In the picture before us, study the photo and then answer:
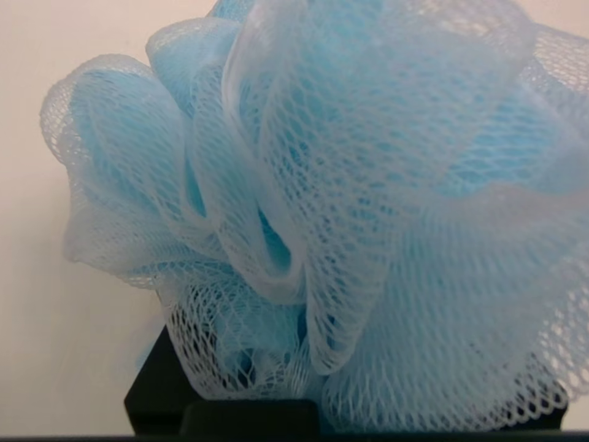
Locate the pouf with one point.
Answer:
[361, 203]

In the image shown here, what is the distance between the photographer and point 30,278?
195mm

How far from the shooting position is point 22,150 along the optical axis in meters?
0.192

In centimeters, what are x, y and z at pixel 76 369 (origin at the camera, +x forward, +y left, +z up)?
(19.7, 11.1, -7.6)

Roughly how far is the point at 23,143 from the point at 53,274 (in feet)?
0.219

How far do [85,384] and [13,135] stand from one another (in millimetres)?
130

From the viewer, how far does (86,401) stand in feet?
0.647

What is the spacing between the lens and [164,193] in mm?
81

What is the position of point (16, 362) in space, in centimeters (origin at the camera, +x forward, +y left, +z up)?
(19.7, 14.3, -7.3)

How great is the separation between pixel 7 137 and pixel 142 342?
0.401ft

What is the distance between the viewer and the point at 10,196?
0.634 ft

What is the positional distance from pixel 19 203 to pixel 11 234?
17 millimetres

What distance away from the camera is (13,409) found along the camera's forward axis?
19.8cm

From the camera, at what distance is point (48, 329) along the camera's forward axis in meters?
0.196

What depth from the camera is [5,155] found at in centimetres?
19.2
